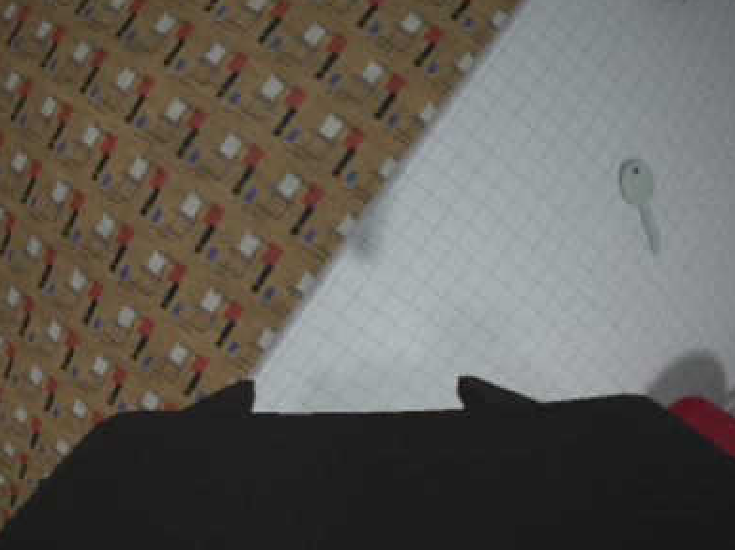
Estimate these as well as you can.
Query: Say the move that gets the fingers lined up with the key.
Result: Shift 148 mm to the right and 65 mm up.
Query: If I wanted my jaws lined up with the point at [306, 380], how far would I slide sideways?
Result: My estimate is 18 mm to the left.
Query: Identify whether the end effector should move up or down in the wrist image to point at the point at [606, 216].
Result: Needs to go up.
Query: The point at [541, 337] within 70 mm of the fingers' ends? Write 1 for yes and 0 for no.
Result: 0
